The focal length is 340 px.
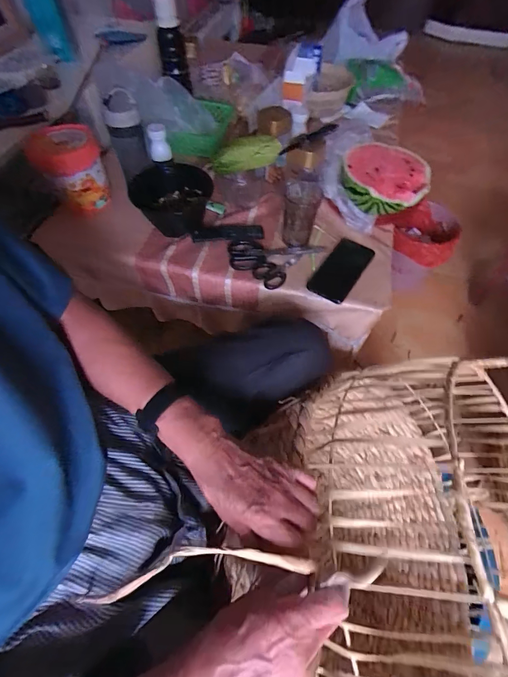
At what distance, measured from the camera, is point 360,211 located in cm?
67.2

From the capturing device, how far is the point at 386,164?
69.0 cm

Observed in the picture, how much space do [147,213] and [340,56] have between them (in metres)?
0.90

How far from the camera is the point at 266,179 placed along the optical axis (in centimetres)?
78.6

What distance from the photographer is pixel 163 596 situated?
392 millimetres

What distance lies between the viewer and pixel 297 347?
20.15 inches

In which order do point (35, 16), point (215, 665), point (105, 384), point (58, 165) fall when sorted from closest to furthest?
point (215, 665) < point (105, 384) < point (58, 165) < point (35, 16)

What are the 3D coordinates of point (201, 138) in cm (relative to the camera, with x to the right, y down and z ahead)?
(-12.3, -47.1, 79.3)

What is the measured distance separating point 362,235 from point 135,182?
50.8 cm

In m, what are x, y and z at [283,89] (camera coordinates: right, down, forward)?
(0.071, -0.597, 0.810)

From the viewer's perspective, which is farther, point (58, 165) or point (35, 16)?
point (35, 16)

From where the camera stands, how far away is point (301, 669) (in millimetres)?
275

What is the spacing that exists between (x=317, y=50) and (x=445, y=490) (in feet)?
3.94

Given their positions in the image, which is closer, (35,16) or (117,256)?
(117,256)

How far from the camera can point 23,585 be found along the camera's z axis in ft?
0.94

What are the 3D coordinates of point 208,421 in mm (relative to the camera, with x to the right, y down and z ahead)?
(-53, 97, 390)

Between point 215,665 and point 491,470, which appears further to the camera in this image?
point 491,470

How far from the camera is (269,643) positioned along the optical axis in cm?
27.3

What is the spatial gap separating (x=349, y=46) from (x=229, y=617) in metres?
1.45

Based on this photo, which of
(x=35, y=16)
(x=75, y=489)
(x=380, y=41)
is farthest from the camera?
(x=380, y=41)

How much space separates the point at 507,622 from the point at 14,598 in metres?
0.40

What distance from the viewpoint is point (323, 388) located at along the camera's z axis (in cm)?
51.5

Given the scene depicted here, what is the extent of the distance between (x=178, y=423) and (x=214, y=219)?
20.02 inches
